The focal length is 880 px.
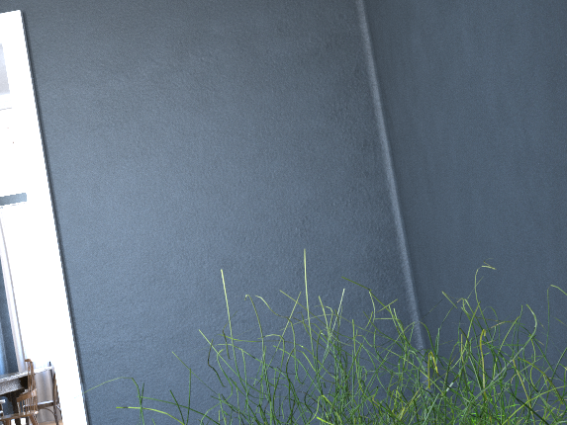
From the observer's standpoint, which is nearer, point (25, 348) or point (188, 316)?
point (188, 316)

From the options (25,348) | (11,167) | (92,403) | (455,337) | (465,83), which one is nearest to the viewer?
(465,83)

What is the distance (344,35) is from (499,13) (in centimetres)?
193

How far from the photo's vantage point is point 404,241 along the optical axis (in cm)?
347

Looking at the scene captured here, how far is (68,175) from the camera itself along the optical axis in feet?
11.6

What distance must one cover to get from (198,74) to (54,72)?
0.58 metres

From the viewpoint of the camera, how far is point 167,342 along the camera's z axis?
345cm

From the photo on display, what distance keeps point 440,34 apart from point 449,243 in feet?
2.07

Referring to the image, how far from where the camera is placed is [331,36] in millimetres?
3562

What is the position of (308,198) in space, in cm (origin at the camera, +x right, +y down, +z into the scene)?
(10, -6, 350)

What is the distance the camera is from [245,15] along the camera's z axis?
11.7 ft

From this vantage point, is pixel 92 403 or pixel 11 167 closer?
pixel 92 403

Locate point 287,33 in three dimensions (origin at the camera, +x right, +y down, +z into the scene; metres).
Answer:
(0.01, -0.71, 3.57)

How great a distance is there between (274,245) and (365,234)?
362 millimetres

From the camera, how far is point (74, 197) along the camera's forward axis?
351 cm

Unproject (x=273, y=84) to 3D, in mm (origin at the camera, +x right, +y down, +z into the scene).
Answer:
(-40, -508, 3546)

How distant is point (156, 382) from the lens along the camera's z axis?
3.43 m

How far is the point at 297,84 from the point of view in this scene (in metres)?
3.54

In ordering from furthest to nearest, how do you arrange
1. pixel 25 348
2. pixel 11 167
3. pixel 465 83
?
1. pixel 25 348
2. pixel 11 167
3. pixel 465 83

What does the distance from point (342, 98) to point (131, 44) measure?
34.5 inches

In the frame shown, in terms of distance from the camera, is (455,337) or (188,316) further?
(188,316)

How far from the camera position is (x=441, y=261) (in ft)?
8.95

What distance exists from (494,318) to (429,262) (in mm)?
859
